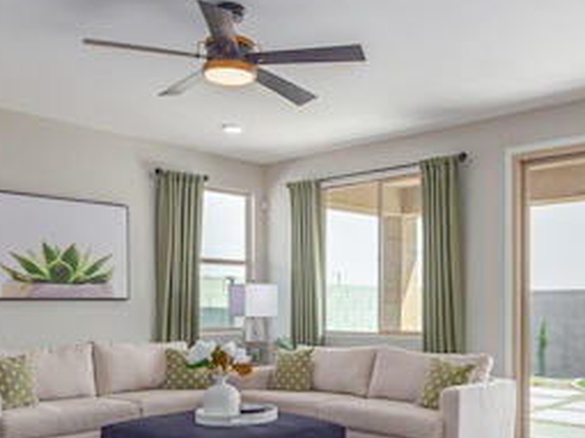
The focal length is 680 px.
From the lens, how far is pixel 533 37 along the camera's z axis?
13.1 ft

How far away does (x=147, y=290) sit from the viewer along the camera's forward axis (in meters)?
6.35

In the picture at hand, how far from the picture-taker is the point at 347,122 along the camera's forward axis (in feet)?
19.2

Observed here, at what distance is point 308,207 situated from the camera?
271 inches

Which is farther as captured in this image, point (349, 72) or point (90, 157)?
point (90, 157)

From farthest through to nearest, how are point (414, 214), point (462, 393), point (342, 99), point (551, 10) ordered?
point (414, 214), point (342, 99), point (462, 393), point (551, 10)

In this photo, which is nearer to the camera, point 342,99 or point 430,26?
point 430,26

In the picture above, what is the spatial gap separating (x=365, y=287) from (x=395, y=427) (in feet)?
7.28

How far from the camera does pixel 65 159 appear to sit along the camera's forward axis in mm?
5941

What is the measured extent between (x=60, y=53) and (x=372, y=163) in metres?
3.03

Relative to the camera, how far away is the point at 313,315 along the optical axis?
22.1 ft

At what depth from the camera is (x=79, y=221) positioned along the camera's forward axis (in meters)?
5.92

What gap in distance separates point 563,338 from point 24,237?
436cm

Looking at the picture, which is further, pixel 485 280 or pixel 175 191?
pixel 175 191

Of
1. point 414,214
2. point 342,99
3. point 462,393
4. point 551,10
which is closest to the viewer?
point 551,10

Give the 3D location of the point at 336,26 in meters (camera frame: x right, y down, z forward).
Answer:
(0.25, -1.03, 3.90)

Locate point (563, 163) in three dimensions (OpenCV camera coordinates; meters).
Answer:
(2.14, -0.42, 5.33)

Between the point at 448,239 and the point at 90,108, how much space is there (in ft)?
10.0

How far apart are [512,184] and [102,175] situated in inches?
138

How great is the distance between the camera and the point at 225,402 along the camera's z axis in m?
4.06

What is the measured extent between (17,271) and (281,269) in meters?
2.66

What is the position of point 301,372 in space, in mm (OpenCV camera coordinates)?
(86, 1327, 5697)

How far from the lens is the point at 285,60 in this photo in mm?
3399
